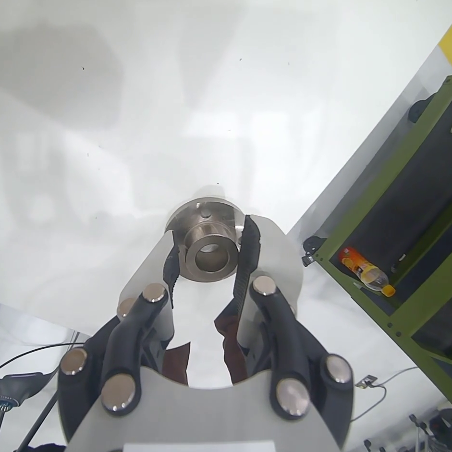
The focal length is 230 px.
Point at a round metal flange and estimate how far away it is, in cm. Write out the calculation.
Location: (207, 226)
Edge pixels: (195, 280), (209, 197)
Span in pixels = sqrt((209 - 195)^2 + (280 - 197)^2) = 84 px
True span ≈ 4.7 cm
Depth = focal length * true span / span in pixels = 230 * 4.7 / 84 = 12.9 cm
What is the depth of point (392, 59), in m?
0.109
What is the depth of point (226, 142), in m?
0.122
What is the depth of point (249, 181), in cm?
13.2
